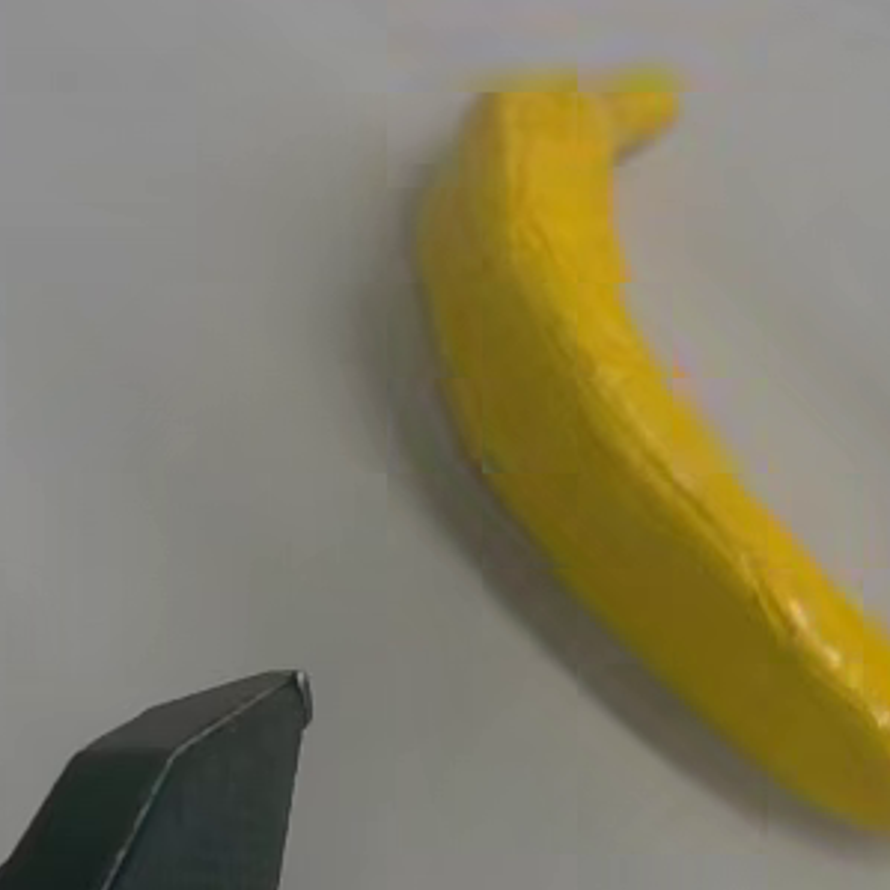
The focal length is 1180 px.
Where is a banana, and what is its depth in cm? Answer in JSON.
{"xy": [614, 474], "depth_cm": 17.0}
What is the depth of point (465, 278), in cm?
18.4
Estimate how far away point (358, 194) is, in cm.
20.3
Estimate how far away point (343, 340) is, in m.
0.190
